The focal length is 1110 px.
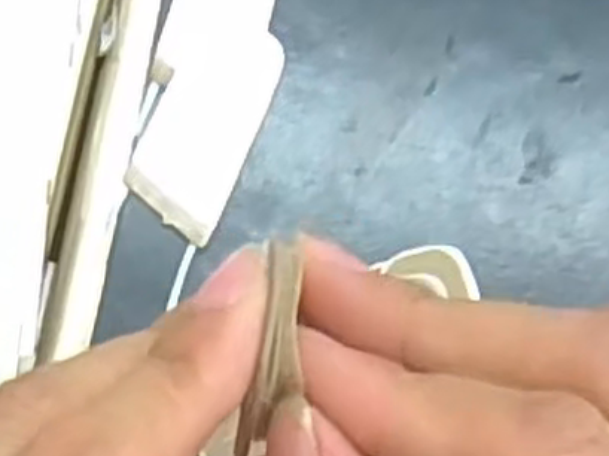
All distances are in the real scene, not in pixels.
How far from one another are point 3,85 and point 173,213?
77 millimetres

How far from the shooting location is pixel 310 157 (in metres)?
0.36

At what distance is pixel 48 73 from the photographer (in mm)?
371

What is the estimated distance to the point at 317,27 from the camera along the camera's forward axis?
36.7 centimetres

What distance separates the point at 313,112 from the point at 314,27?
29 millimetres

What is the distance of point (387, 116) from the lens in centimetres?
36.3

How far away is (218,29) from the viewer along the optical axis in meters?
0.36

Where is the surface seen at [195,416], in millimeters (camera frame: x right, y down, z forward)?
(-14, 24, 142)

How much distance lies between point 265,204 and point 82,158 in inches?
2.78

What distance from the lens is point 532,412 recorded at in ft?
0.46

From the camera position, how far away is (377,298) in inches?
6.31

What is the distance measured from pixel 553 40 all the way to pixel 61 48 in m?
0.16

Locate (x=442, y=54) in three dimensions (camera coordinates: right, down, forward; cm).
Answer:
(4.4, -5.5, 36.9)

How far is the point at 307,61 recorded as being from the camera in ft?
1.20

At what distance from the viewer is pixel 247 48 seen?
36.0cm

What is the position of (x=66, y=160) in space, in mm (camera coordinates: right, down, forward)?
(-81, -23, 372)
